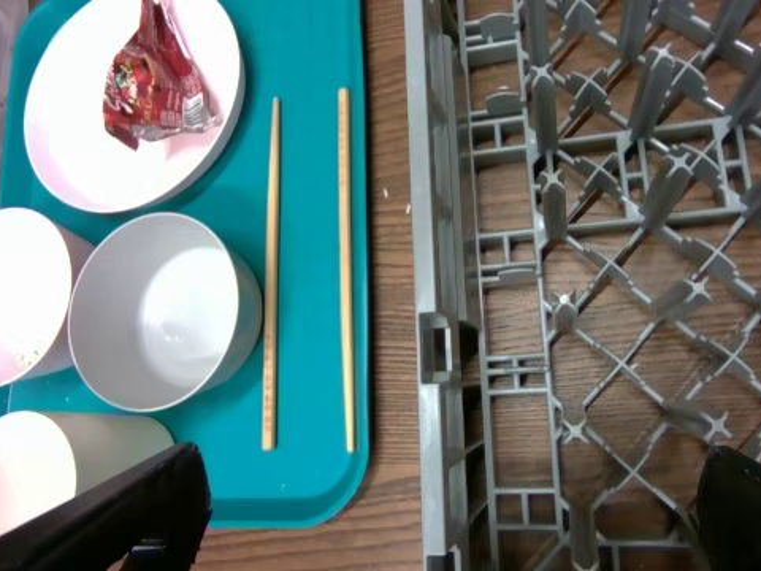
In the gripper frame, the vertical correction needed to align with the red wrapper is 3.9 cm up.
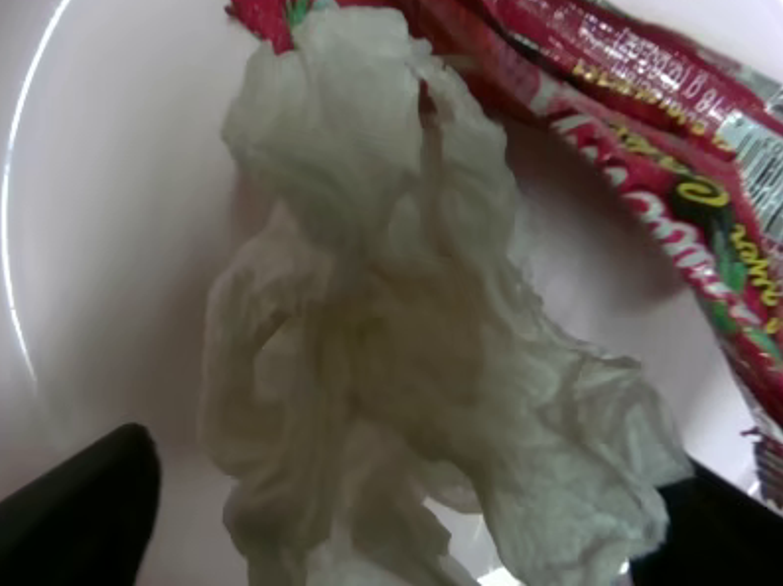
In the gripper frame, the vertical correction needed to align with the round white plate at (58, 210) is 2.6 cm up.
